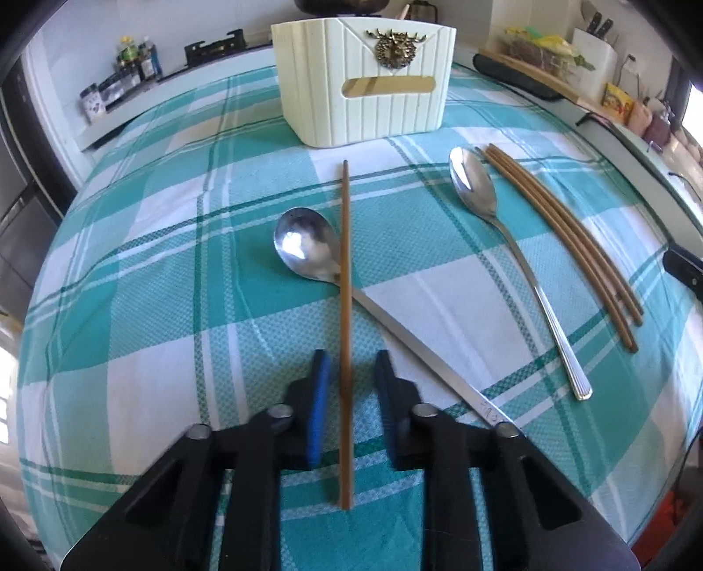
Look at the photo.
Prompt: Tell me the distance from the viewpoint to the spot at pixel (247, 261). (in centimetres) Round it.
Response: 16 centimetres

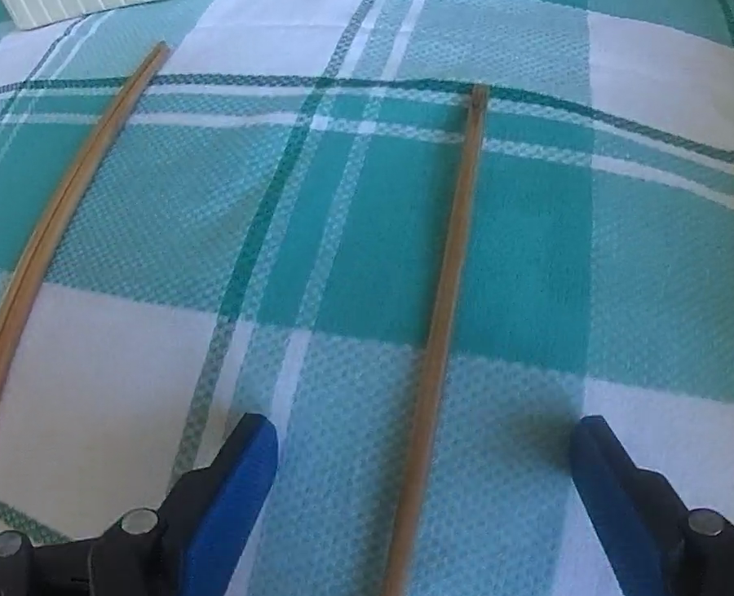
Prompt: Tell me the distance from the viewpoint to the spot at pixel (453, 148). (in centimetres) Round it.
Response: 15 centimetres

